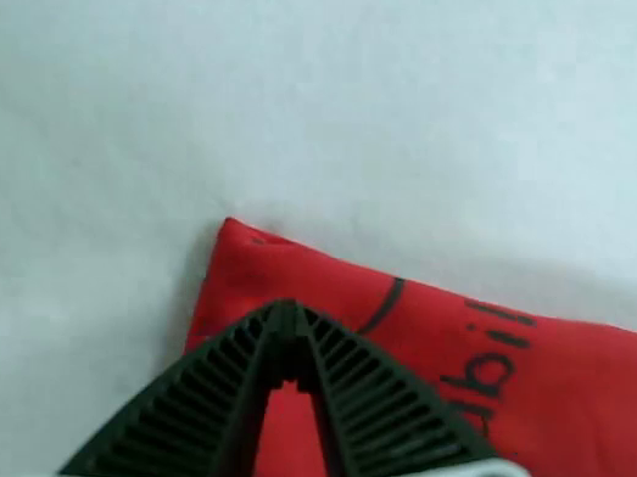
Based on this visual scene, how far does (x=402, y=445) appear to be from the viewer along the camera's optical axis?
0.279 ft

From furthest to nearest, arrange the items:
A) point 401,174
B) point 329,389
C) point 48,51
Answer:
point 401,174, point 48,51, point 329,389

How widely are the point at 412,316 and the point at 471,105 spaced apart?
6.5 cm

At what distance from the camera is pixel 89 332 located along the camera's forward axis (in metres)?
0.144

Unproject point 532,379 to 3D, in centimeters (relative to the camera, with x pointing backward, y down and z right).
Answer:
(-15.5, 4.0, 6.0)

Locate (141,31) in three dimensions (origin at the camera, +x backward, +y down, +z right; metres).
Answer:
(-0.140, -0.052, -0.045)

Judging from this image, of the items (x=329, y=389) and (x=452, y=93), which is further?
(x=452, y=93)

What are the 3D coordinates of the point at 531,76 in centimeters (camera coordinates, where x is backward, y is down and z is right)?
(-16.6, -4.9, 6.4)

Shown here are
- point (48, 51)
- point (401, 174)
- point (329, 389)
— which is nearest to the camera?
point (329, 389)

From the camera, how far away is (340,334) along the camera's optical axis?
11.6 cm

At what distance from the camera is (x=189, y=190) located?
14.6 centimetres

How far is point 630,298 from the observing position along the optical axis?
183mm

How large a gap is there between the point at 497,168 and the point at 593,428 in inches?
3.15

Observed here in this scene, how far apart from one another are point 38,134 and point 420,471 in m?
0.117

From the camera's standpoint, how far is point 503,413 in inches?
6.08

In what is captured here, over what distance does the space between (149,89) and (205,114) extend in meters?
0.015

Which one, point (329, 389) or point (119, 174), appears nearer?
point (329, 389)

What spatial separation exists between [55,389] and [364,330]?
82 millimetres

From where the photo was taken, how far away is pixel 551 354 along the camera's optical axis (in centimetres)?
15.5

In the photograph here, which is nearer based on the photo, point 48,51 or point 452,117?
point 48,51

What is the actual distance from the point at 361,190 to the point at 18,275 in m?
0.092

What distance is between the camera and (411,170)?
16.0 cm

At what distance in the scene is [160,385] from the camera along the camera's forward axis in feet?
0.321
